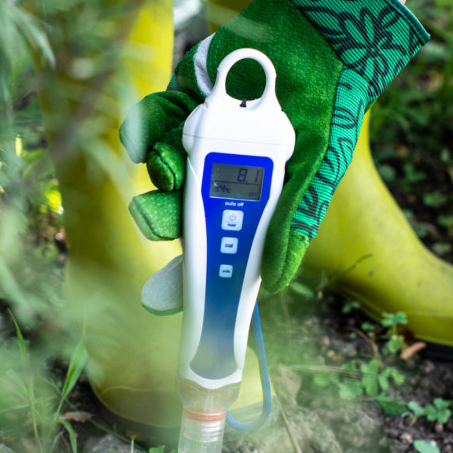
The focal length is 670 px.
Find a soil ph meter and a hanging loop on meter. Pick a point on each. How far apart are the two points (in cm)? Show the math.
Soil ph meter: at (226, 245), depth ≈ 30.0 cm
Hanging loop on meter: at (269, 81), depth ≈ 28.7 cm
Offset in the image plane ≈ 7.3 cm
Depth offset = 30.0 - 28.7 = 1.3 cm
Total distance = √(offset in the image plane² + depth offset²) = √(7.3² + 1.3²) = 7.4 cm
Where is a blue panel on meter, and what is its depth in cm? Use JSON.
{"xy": [228, 251], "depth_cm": 30.1}
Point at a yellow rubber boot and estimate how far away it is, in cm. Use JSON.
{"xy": [407, 272], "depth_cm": 51.7}
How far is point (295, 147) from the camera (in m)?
0.30
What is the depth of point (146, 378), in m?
0.40
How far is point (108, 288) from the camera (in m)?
0.42
